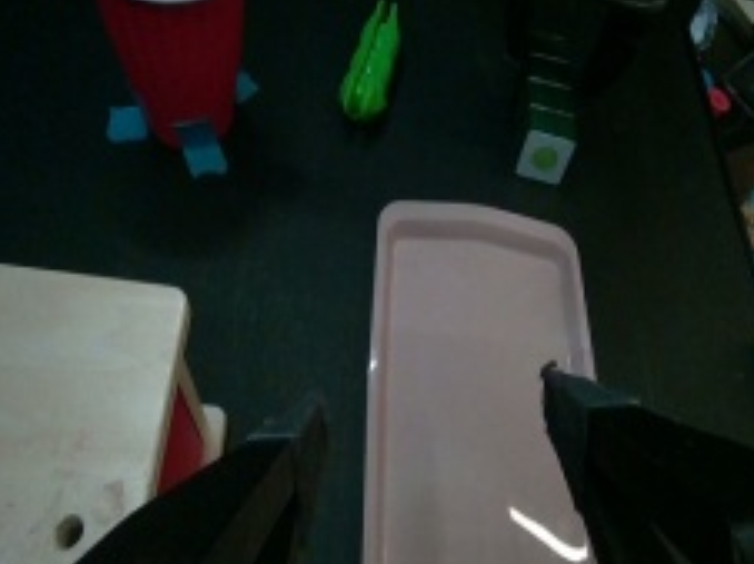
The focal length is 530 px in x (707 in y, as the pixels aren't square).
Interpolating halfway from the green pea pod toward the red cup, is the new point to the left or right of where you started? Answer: left
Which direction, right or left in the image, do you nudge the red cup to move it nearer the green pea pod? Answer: right
